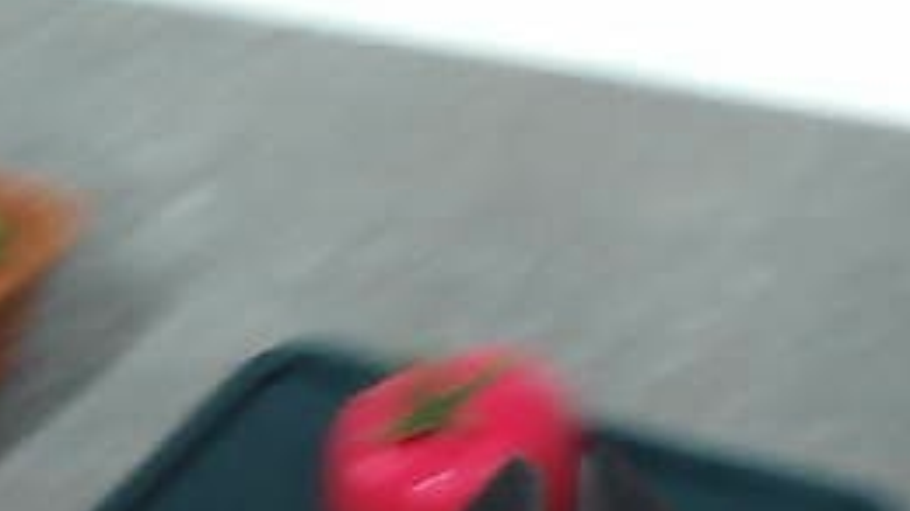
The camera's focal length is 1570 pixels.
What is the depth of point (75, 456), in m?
0.59
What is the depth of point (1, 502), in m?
0.57
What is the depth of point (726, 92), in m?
0.83
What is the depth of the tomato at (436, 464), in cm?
49.5
